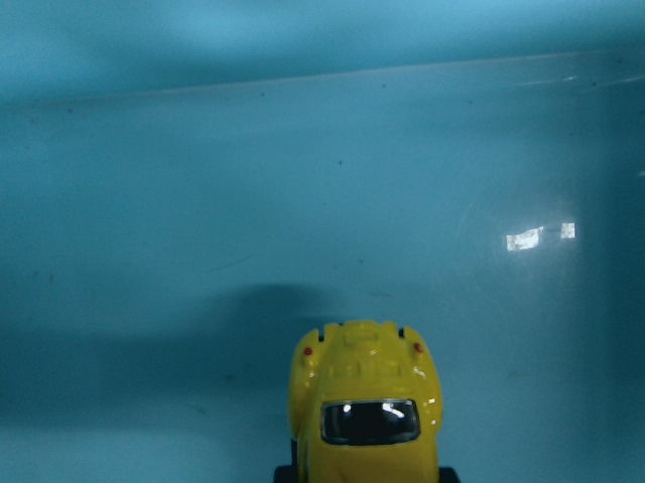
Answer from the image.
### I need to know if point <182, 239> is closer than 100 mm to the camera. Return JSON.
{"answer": false}

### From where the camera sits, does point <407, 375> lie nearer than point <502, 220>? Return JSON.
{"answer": true}

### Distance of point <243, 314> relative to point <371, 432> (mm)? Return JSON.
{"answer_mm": 80}

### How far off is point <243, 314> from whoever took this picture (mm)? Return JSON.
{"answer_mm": 185}

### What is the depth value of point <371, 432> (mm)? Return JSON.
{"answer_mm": 122}

